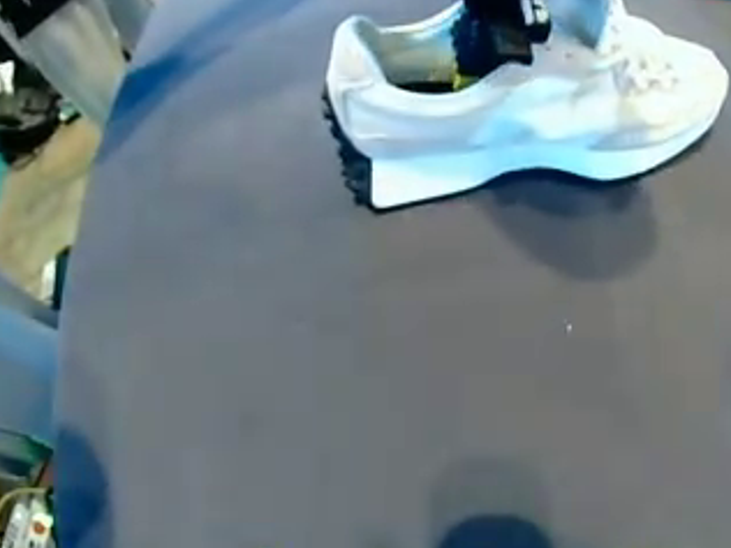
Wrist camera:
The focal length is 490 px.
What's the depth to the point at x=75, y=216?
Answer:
About 1642 millimeters
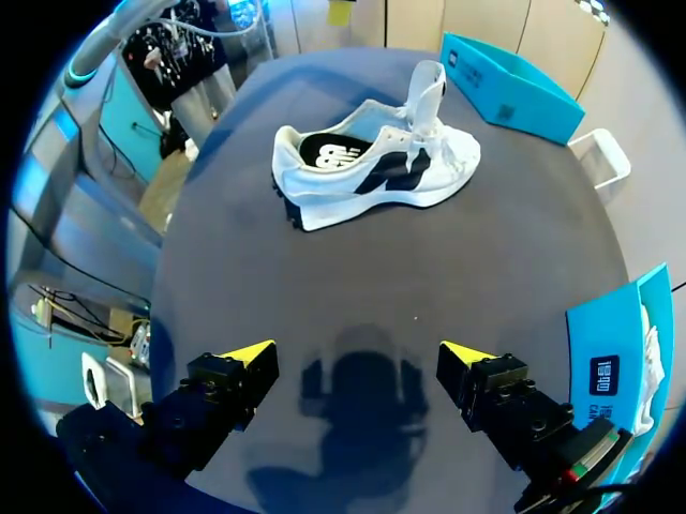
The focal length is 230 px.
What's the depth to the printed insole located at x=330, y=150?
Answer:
About 233 millimeters
